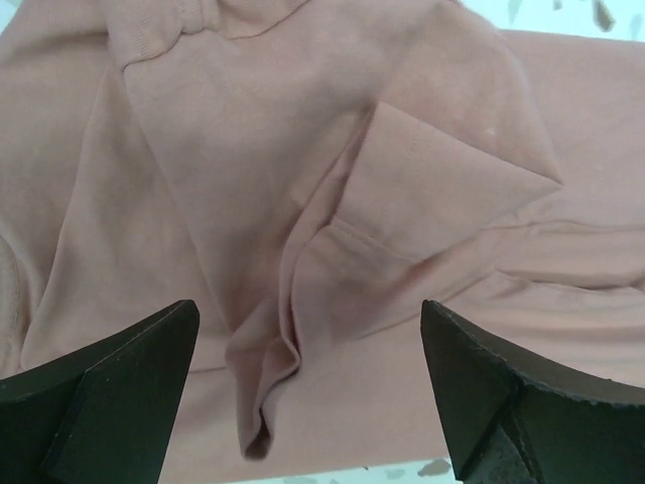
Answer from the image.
What's the along-axis gap between the gripper tips and the pink cloth at (309, 168)? about 71 millimetres
